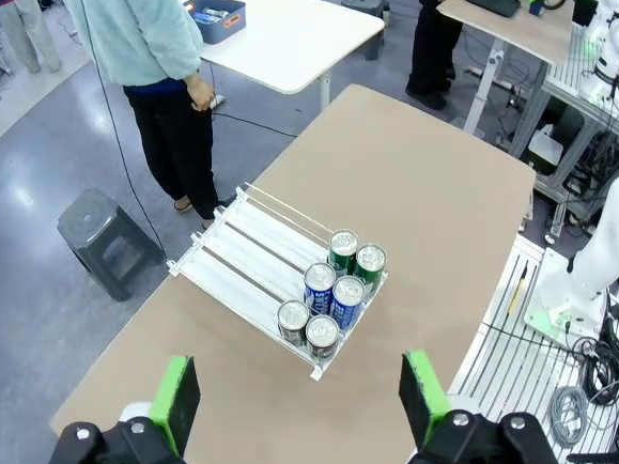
The depth of the spot at (339, 1) is 3.23 metres.
The depth of the spot at (57, 262) is 1.78 metres.
The depth of the spot at (610, 305) is 0.85 metres.
The depth of the spot at (429, 141) is 0.97 metres.
The depth of the spot at (120, 97) is 2.48 metres.
The depth of the spot at (36, 34) is 2.32 metres.
